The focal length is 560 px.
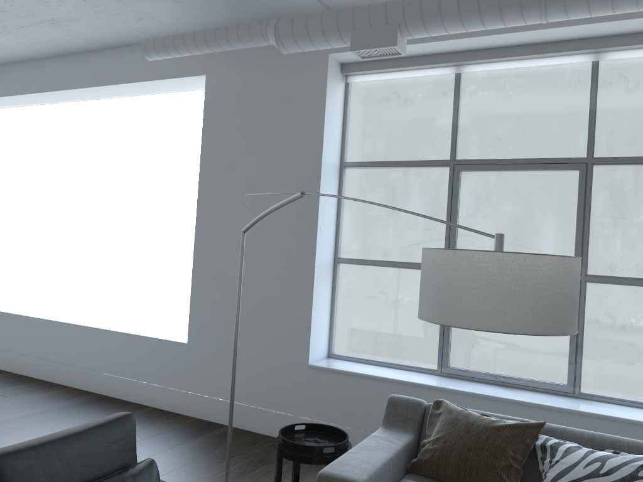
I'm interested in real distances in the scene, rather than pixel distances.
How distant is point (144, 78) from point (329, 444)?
12.3 ft

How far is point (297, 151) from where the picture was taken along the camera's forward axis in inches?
169

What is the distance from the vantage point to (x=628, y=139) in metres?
18.6

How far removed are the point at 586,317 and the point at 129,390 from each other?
1664cm

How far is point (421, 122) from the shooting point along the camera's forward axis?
18.0 m

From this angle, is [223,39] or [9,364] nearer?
[223,39]

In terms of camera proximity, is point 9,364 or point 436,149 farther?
point 436,149

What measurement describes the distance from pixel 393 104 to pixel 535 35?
14.1 meters

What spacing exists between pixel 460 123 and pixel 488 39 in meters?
15.2

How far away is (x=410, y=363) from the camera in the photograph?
15.9m

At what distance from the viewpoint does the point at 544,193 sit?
739 inches

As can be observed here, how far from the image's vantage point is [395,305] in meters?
16.3

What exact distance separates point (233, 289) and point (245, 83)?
5.49 ft

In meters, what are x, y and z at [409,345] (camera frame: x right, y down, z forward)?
(2.64, 3.13, 16.65)

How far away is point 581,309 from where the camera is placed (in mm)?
3637

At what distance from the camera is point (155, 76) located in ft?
16.4

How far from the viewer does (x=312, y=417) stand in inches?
162

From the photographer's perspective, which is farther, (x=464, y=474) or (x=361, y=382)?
(x=361, y=382)

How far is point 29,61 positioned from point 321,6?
11.5 ft

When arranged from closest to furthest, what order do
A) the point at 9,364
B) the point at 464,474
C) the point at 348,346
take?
the point at 464,474
the point at 9,364
the point at 348,346

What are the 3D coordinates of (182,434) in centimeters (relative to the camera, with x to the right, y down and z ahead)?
(-104, 145, 417)

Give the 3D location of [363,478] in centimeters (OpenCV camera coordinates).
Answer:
(17, 96, 226)

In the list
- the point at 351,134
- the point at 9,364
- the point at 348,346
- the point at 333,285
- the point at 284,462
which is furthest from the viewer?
the point at 351,134
